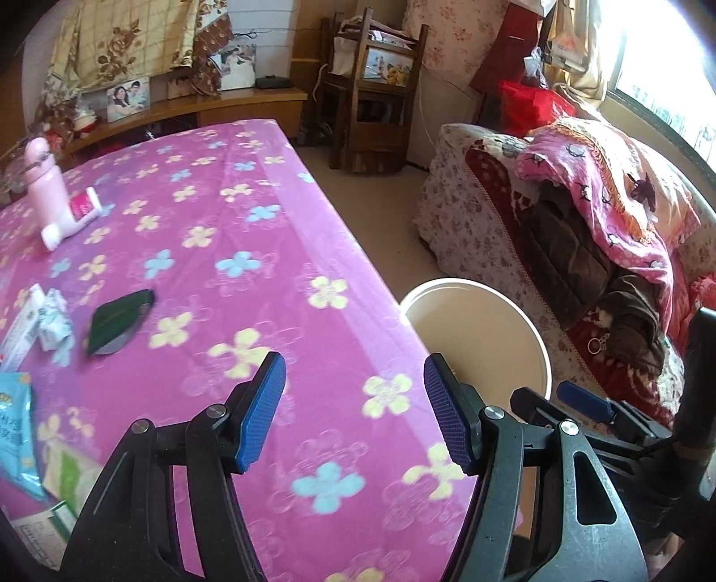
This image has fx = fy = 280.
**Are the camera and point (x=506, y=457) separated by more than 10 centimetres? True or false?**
False

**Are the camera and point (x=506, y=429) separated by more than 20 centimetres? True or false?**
False

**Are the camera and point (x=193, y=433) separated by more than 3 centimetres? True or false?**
True

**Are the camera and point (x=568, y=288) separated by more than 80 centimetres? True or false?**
False

